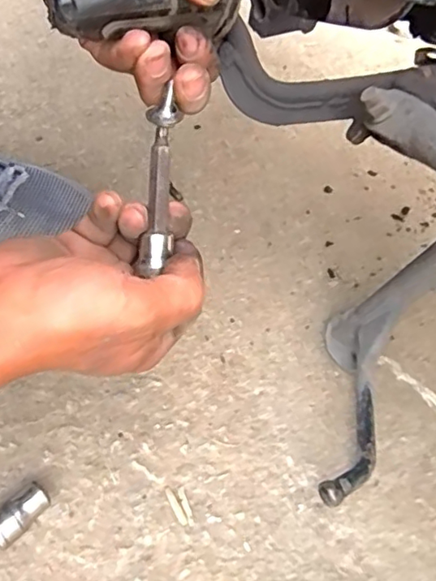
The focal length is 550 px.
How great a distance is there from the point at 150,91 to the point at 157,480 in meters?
0.258

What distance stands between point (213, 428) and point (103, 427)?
0.262 feet

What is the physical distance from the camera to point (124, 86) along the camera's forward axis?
674 mm

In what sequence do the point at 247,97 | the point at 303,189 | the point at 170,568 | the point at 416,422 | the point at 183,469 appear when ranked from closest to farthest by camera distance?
the point at 247,97, the point at 170,568, the point at 183,469, the point at 416,422, the point at 303,189

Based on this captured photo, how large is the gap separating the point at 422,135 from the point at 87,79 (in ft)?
1.704

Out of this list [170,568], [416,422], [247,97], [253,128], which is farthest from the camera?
[253,128]

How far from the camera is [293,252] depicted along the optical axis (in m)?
0.538

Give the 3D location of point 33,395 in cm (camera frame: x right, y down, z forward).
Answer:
(-14.1, 7.9, 41.3)

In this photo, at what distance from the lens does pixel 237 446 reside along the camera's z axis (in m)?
0.411

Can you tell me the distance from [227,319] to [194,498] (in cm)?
15.0

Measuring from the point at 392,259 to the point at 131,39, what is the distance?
1.203ft

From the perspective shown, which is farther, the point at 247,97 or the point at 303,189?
the point at 303,189

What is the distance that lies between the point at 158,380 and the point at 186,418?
37mm

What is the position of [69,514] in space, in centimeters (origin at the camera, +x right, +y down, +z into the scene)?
(-9.9, 14.5, 36.6)

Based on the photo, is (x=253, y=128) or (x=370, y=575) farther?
(x=253, y=128)

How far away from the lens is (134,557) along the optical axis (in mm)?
358

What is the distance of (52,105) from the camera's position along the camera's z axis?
25.22 inches

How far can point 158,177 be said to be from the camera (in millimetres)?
282

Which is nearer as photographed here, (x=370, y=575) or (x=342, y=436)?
(x=370, y=575)

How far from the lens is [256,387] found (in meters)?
0.442

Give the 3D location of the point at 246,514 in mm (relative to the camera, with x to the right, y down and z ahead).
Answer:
(15, 145, 384)

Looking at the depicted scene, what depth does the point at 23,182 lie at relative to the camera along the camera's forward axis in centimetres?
47.9

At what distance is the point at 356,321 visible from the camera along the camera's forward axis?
17.91 inches
